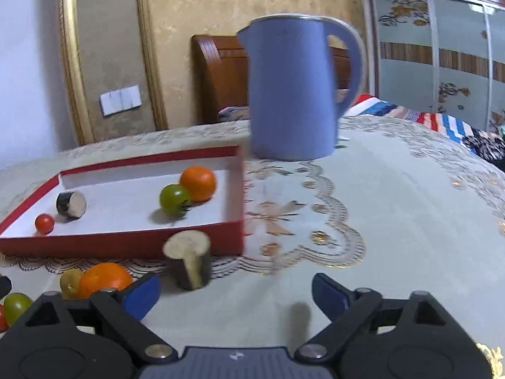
Seen from the camera, is the motion right or left when the hand shifts sideways from where the blue kettle is to where the green tomato at 175,203 is?
A) right
B) left
B) left
If a robot planned a grasp for the green tomato at 175,203 assuming it was the size of the blue kettle, would it overestimate or underestimate the object's width?
A) underestimate
B) overestimate
B) overestimate
Suppose a robot must pull the green tomato at 175,203, not push it, so it ends up further off-centre in the image. Which side of the green tomato at 175,203 should the gripper hold, left or right?
A) left
B) right
A) left
If the blue kettle's image x-coordinate (increasing rightward) were mistakenly reported using the small red tomato at 44,221's, would the value be too small or too large?
A) too large
B) too small
B) too small
Trimming the image upward from its lower edge, which of the green tomato at 175,203 or the blue kettle is the last to be trimmed off?
A) the green tomato
B) the blue kettle
B) the blue kettle
If the camera swivels sideways, in which direction, right or left, does the small red tomato at 44,221 get centred before it is lost?
A) right
B) left
B) left
